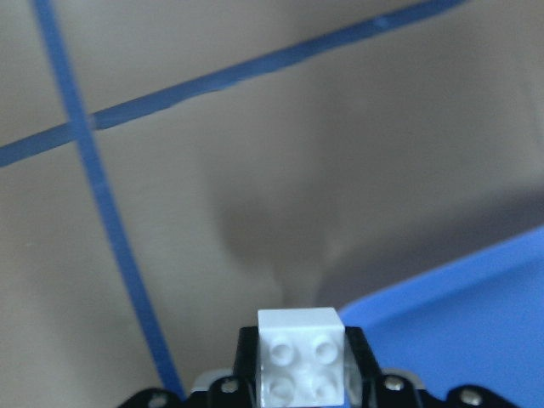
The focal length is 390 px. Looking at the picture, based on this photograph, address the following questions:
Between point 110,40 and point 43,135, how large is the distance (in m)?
0.07

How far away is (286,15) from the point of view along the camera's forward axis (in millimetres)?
226

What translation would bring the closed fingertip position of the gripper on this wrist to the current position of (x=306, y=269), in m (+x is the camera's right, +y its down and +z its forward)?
(0.006, -0.020, 0.070)

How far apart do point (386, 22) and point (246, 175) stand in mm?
120

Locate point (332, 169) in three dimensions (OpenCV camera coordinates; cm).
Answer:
(3.4, -2.1, 23.0)

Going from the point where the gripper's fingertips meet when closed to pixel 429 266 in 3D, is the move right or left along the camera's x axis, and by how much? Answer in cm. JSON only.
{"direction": "right", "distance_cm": 8.0}

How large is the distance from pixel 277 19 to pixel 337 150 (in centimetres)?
8.3

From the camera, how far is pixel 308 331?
14.9 centimetres

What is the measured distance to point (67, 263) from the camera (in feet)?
0.75

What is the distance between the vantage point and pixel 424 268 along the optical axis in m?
0.23

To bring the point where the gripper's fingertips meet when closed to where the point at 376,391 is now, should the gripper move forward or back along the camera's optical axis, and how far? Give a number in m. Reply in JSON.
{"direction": "back", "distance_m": 0.050}

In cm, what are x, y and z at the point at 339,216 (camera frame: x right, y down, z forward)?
(3.8, 0.6, 23.0)

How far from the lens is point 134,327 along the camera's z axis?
23.3 cm

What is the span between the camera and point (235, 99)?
0.747 feet

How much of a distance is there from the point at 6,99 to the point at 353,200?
0.678 ft

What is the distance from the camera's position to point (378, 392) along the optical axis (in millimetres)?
109

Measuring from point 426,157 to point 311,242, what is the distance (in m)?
0.08

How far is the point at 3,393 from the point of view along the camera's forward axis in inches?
9.20

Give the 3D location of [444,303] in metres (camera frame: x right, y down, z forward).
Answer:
(0.102, 0.058, 0.236)

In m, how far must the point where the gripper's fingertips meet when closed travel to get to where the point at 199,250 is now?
0.10

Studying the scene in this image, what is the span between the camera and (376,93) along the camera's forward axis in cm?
23.0

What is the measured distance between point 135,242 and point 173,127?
7.0 centimetres
